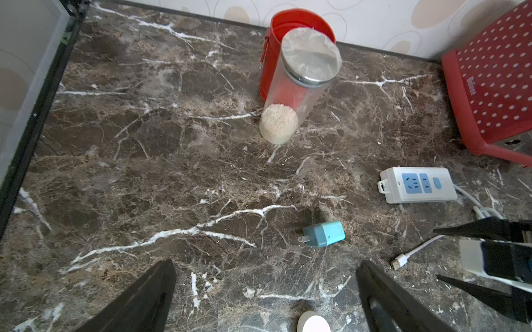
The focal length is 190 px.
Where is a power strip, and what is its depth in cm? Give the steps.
Pixel: (407, 184)
Edges: (377, 185), (452, 183)
Size in pixels = sqrt((452 - 377)^2 + (185 - 183)^2) = 75 px
Physical size ≈ 14.1 cm
Distance from the camera = focal length * physical size / size in pixels = 190 * 14.1 / 75 = 35.7 cm
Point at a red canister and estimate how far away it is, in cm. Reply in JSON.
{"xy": [291, 18], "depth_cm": 28.4}
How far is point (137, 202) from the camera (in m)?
0.260
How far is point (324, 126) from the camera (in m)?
0.366
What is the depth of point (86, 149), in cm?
26.8
